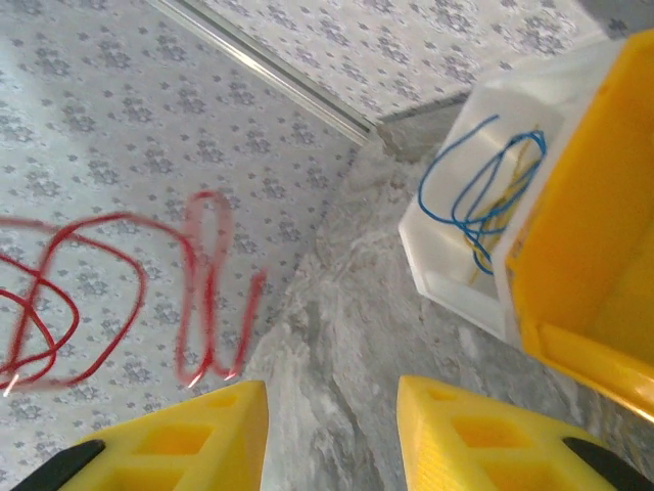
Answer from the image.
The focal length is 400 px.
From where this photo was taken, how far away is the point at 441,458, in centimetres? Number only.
6.1

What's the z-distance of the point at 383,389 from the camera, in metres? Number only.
0.379

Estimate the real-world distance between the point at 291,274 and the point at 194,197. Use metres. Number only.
0.231

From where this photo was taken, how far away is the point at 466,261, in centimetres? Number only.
34.1

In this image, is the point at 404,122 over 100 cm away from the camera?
no

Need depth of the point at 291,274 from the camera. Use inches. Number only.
30.9

